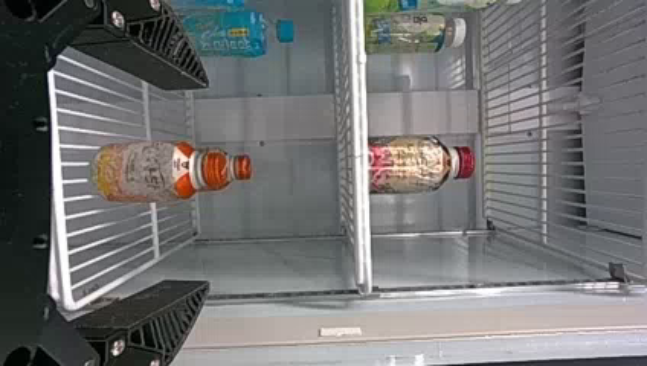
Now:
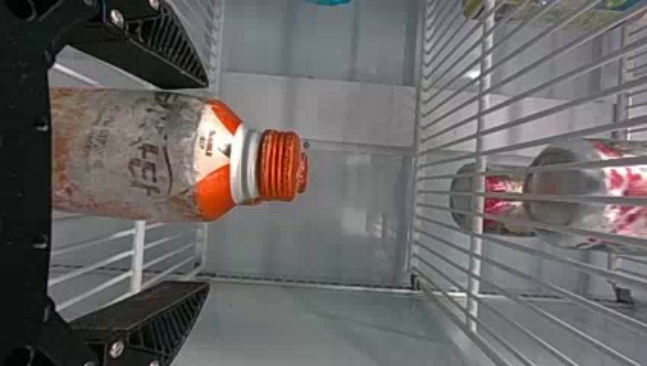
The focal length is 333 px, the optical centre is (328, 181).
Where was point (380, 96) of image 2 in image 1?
[308, 103]
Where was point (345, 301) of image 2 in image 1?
[292, 245]
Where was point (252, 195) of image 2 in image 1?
[203, 185]
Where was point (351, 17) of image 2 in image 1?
[284, 48]
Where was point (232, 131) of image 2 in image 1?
[188, 156]
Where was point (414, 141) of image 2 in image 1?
[335, 133]
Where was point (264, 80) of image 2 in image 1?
[226, 101]
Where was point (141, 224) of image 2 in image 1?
[153, 205]
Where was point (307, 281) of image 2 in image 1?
[271, 236]
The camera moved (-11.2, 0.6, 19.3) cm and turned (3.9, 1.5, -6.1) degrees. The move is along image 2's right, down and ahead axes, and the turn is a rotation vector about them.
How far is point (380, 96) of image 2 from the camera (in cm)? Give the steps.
Same point in image 1: (308, 103)
Lens distortion: small
Without the rotation = (308, 103) rotated by (-3.9, -1.5, 6.1) degrees = (307, 124)
Disparity in x = 307 - 380 = -73 px
Pixels from centre = 307 - 328 = -21 px
Depth = (focal length * move right - pixels from centre * move ahead) / disparity = (333 * (-11.2) - (-21) * 19.3) / (-73) = (-3729.6 - (-405.3)) / (-73) = -3324.3 / (-73) = 45.5 cm
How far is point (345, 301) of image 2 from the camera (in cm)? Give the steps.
Same point in image 1: (292, 245)
Lens distortion: small
Without the rotation = (292, 245) rotated by (-3.9, -1.5, 6.1) degrees = (275, 264)
Disparity in x = 275 - 345 = -70 px
Pixels from centre = 275 - 328 = -53 px
Depth = (focal length * move right - pixels from centre * move ahead) / disparity = (333 * (-11.2) - (-53) * 19.3) / (-70) = (-3729.6 - (-1022.9)) / (-70) = -2706.7 / (-70) = 38.7 cm
